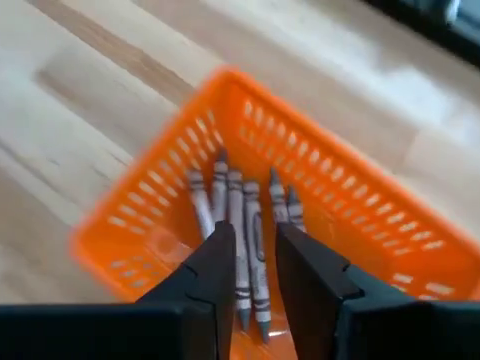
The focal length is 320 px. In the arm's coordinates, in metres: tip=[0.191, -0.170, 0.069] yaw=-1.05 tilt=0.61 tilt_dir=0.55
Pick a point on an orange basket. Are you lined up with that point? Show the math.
Orange basket: at (366, 218)
Spot straight below the gripper: (251, 246)
Offset right in the image: about 0.062 m
Offset up in the image: about 0.014 m
Image right, in the arm's axes = (cos(yaw), sin(yaw)) = (cos(-1.05), sin(-1.05)) = (0.498, -0.867)
Image up, in the arm's axes = (-sin(yaw), cos(yaw)) = (0.867, 0.498)
Move = offset right * image right + offset up * image up = 0.062 * (0.498, -0.867) + 0.014 * (0.867, 0.498) = (0.043, -0.047) m
Target = tip + move = (0.191, -0.170) + (0.043, -0.047) = (0.234, -0.217) m
Length of the move = sqrt(0.043^2 + (-0.047)^2) = 0.064 m
Lined up (within 0.02 m)? 0.064 >= 0.02, so no
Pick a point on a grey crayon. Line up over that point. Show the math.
Grey crayon: at (235, 178)
Spot straight below the gripper: (251, 246)
Offset right in the image: about -0.008 m
Offset up in the image: about 0.039 m
Image right, in the arm's axes = (cos(yaw), sin(yaw)) = (cos(-1.05), sin(-1.05)) = (0.498, -0.867)
Image up, in the arm's axes = (-sin(yaw), cos(yaw)) = (0.867, 0.498)
Move = offset right * image right + offset up * image up = -0.008 * (0.498, -0.867) + 0.039 * (0.867, 0.498) = (0.030, 0.026) m
Target = tip + move = (0.191, -0.170) + (0.030, 0.026) = (0.221, -0.144) m
Length of the move = sqrt(0.030^2 + 0.026^2) = 0.040 m
Lined up before moving (within 0.02 m)? 0.040 >= 0.02, so no
